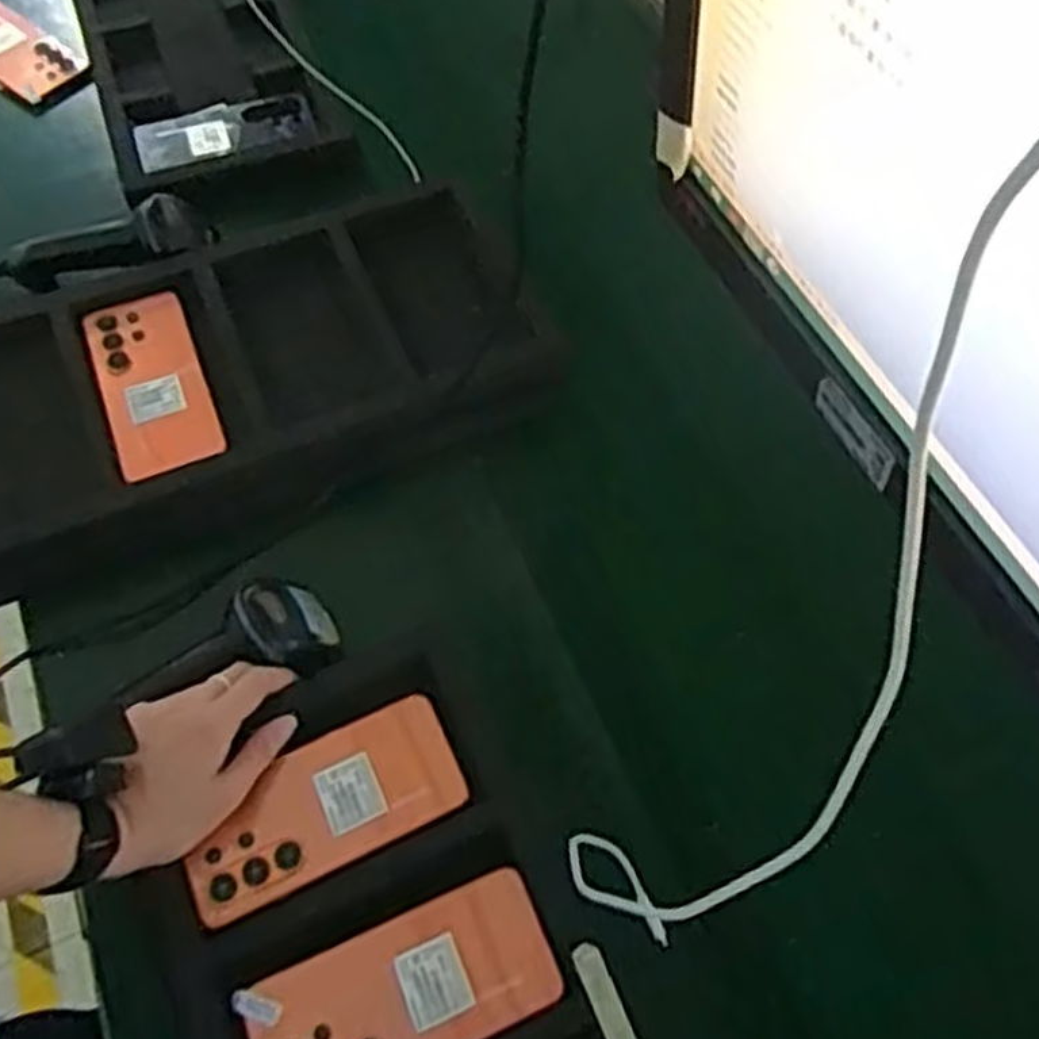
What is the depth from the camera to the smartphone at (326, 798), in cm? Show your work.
Opposite edges: (185, 878), (451, 744)
Real span across the line of sight ~ 18.3 cm
Apparent span = sqrt((451 - 185)**2 + (878 - 744)**2) = 298 px
Focal length ~ 1050 px
Depth = focal length * real span / apparent span = 1050 * 18.3 / 298 = 64.5 cm
